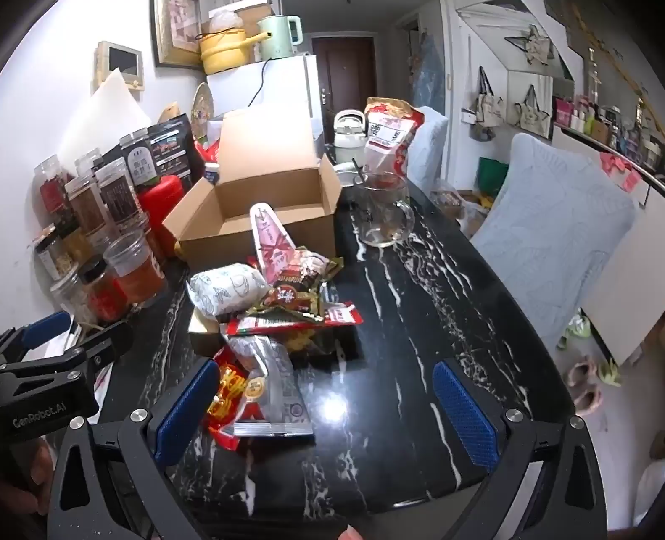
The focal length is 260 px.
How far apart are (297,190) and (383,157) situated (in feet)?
0.655

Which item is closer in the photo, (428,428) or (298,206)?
(428,428)

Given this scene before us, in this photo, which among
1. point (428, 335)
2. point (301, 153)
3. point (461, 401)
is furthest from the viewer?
point (301, 153)

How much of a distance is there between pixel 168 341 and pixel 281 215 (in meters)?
0.348

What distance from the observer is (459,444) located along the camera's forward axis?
181 mm

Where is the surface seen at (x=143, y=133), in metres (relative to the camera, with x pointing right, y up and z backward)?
(-0.331, 0.248, -0.320)

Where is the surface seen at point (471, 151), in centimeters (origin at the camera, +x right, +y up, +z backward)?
(119.6, 103.7, -184.0)

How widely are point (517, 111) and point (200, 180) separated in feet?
8.442

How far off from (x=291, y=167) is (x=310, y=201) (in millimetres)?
91

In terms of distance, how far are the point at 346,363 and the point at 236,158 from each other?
0.506 m

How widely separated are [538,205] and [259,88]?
117.3 centimetres

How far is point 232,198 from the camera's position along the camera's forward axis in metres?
0.539

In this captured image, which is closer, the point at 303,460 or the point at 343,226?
the point at 303,460

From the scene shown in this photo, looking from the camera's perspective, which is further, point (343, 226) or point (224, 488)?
point (343, 226)

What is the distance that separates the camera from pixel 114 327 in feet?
0.357

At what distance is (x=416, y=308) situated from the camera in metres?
0.323

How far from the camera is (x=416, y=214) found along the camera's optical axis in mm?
524

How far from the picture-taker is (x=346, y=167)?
713 mm

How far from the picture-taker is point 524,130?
158.1 centimetres

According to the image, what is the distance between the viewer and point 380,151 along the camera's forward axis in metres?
0.500

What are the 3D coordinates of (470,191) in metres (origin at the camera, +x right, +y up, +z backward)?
(1.275, 0.737, -2.084)

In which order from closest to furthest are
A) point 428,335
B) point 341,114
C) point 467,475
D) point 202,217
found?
point 467,475 → point 428,335 → point 202,217 → point 341,114

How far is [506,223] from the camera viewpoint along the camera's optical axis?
2.043 ft
